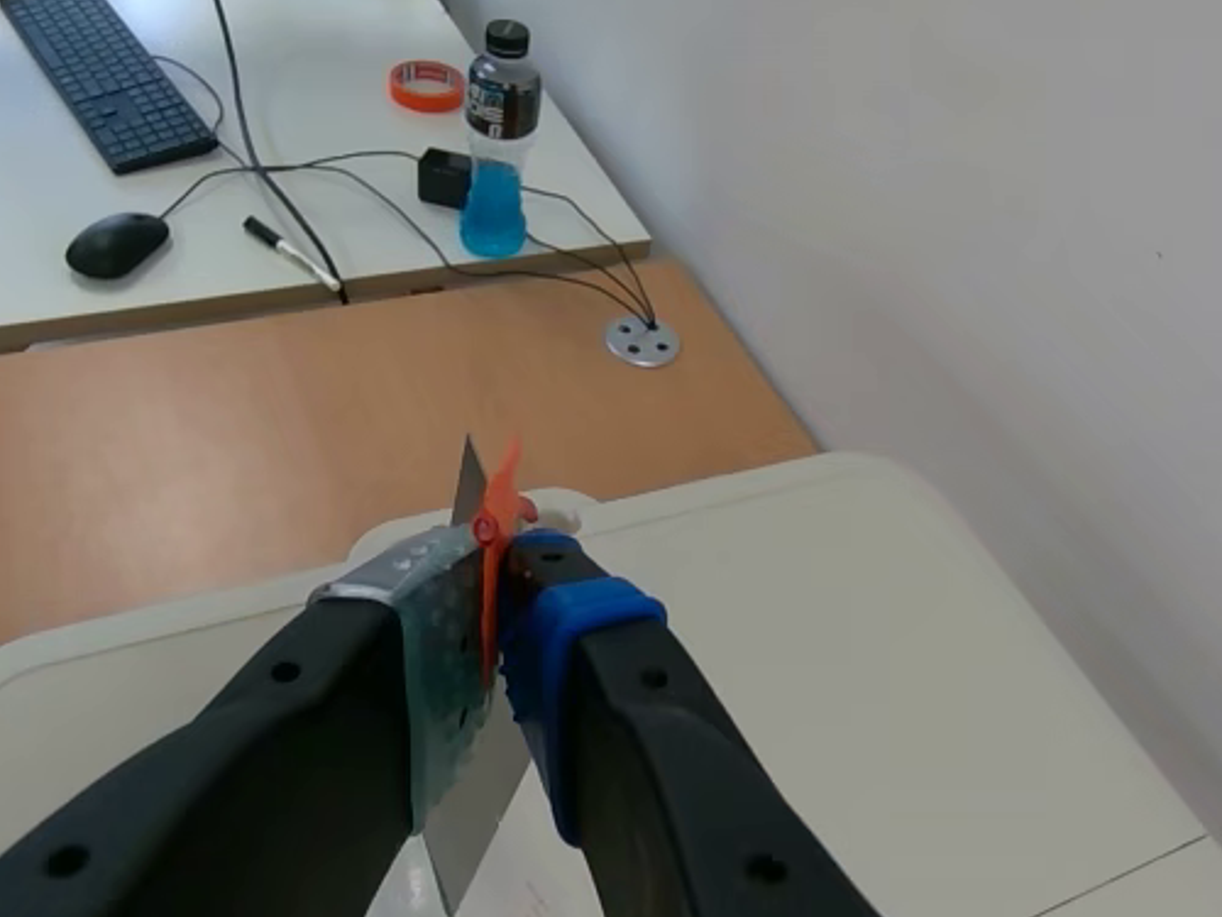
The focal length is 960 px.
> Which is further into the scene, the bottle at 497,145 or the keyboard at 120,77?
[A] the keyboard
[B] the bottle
[A]
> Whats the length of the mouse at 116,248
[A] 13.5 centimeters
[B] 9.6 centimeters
[B]
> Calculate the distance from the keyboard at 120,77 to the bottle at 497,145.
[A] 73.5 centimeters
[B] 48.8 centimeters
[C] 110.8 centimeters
[B]
